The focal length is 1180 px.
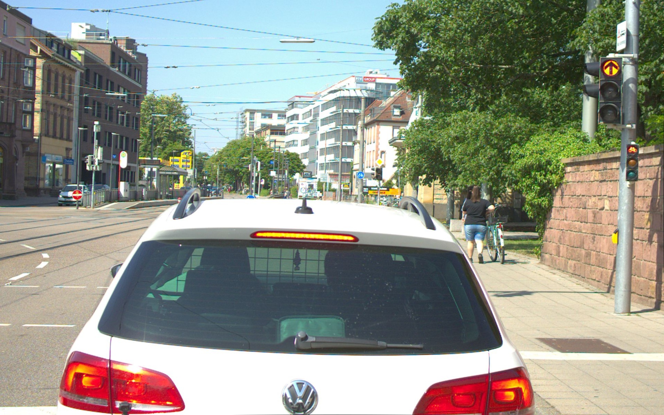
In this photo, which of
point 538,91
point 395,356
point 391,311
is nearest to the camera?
point 395,356

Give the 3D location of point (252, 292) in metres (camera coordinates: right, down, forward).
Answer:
(-0.24, 0.27, 3.66)

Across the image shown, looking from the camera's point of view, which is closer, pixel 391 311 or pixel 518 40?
pixel 391 311

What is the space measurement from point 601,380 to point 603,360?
4.17 feet

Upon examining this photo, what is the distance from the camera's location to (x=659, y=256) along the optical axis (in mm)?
15796

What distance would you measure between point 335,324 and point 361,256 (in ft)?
0.85

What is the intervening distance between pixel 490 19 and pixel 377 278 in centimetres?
2152

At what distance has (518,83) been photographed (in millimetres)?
28639

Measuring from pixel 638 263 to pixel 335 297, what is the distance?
1130 cm

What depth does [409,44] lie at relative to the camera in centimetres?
2745

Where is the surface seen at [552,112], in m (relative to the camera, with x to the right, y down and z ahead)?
(7.67, -3.10, 40.74)

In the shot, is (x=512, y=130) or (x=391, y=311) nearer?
(x=391, y=311)

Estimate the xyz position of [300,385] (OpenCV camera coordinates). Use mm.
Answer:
(-89, 553, 3615)

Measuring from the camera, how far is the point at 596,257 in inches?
763

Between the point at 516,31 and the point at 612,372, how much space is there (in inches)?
667

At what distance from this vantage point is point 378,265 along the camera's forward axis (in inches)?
155

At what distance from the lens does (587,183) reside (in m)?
20.3

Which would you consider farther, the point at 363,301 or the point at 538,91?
the point at 538,91

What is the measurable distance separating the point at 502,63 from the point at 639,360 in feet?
63.9

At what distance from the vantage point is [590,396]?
27.6ft

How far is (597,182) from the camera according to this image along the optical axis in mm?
19467

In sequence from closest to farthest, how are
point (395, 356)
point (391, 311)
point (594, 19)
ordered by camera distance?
point (395, 356) < point (391, 311) < point (594, 19)

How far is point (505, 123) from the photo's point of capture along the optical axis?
38.6 m
